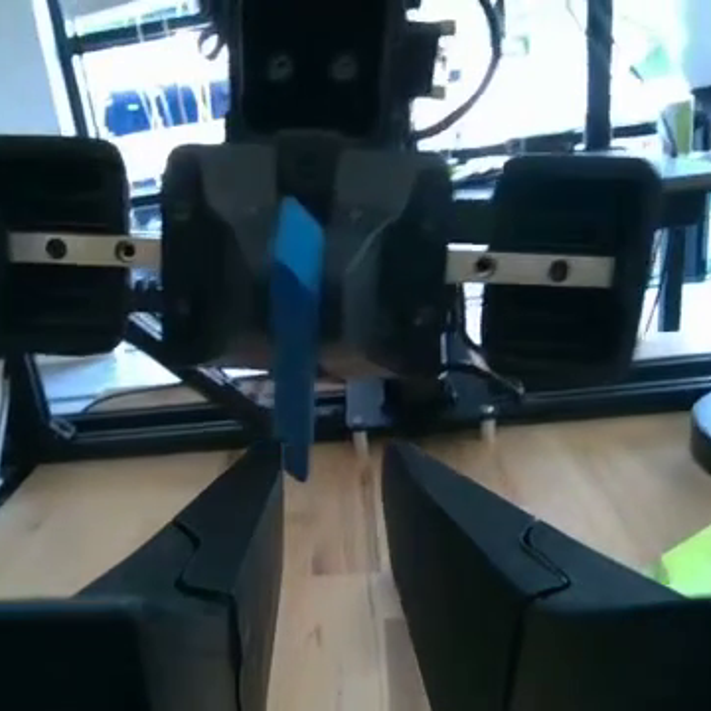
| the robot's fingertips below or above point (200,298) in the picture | below |
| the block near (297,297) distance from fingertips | 3.4 cm |
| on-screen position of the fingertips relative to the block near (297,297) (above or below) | below |
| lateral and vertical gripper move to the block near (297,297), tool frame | 0.7 cm to the left and 2.3 cm up |
